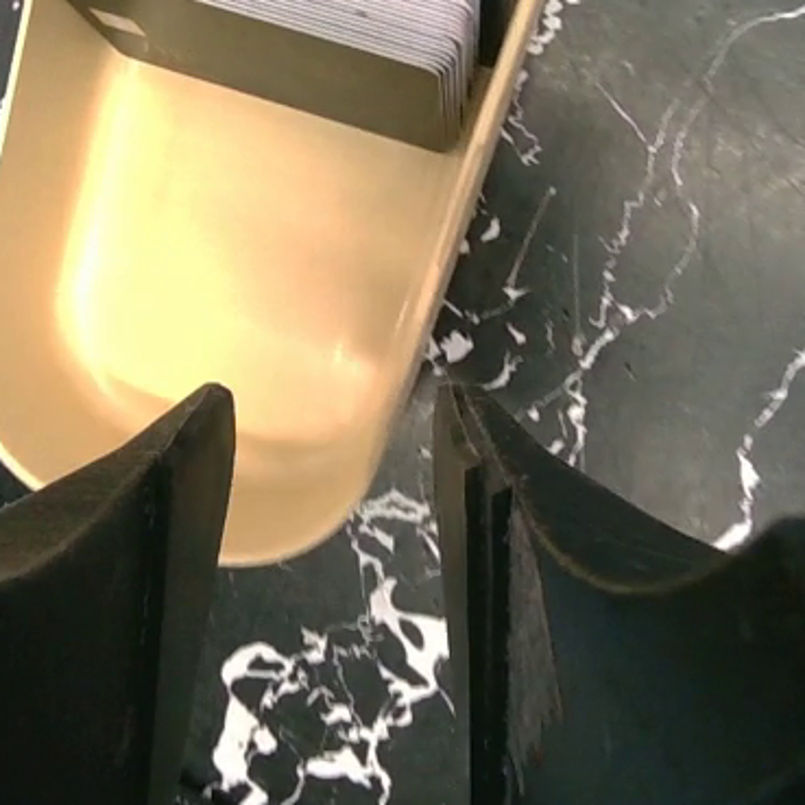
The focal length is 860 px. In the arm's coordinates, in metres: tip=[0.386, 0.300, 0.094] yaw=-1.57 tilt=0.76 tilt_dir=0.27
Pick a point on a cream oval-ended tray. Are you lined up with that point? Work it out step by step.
Cream oval-ended tray: at (186, 232)
Spot straight below the gripper: (401, 331)
Error right in the picture ≈ -0.057 m
Error up in the picture ≈ 0.023 m
Picture right, in the arm's axes = (cos(yaw), sin(yaw)) = (cos(-1.57), sin(-1.57)) = (0.001, -1.000)
Picture up, in the arm's axes = (-sin(yaw), cos(yaw)) = (1.000, 0.001)
Move = error right × picture right + error up × picture up = -0.057 × (0.001, -1.000) + 0.023 × (1.000, 0.001) = (0.023, 0.057) m
Goal = tip + move = (0.386, 0.300) + (0.023, 0.057) = (0.409, 0.357) m
Distance to move = √(0.023² + 0.057²) = 0.061 m
Lined up (within 0.02 m)? 0.061 ≥ 0.02, so no
